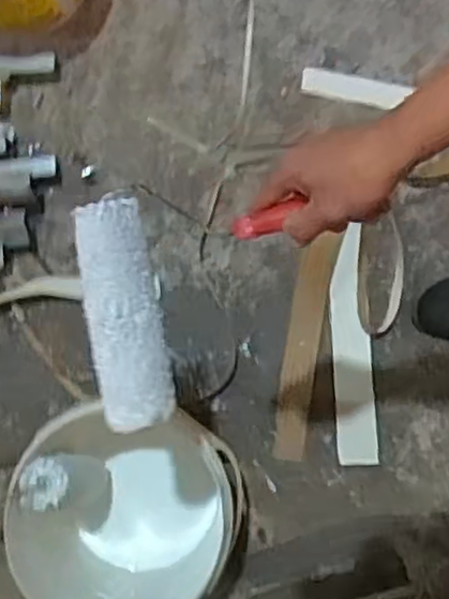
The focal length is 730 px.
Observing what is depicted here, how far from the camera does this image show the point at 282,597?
3.910 ft

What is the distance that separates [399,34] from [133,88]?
496 mm

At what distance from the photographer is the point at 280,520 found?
3.979ft

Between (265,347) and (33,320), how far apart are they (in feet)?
1.297

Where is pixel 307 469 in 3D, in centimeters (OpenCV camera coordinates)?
(13.5, 27.6, 122.8)

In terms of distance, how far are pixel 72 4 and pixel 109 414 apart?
873 mm

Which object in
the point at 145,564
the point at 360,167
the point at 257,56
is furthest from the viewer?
the point at 257,56

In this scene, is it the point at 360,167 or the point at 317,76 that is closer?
the point at 360,167

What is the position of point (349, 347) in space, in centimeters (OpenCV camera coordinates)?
(21.4, 8.1, 125.9)

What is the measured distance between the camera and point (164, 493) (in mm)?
1216

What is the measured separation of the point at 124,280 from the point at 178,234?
59.2 centimetres

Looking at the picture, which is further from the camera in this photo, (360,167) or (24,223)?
(24,223)

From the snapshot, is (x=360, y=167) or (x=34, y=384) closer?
(x=360, y=167)

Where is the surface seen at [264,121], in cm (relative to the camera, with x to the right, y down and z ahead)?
(7.1, -31.9, 128.8)

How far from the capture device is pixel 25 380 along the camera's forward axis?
124.7 cm

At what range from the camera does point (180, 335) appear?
125.4 cm

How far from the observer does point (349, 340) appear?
125.7 centimetres

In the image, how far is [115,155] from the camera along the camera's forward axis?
4.182ft

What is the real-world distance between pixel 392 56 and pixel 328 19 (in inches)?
5.71

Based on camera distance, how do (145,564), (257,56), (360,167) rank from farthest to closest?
(257,56) > (145,564) > (360,167)

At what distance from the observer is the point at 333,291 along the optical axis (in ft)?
4.162

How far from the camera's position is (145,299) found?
684 mm

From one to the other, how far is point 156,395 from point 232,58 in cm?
84.3
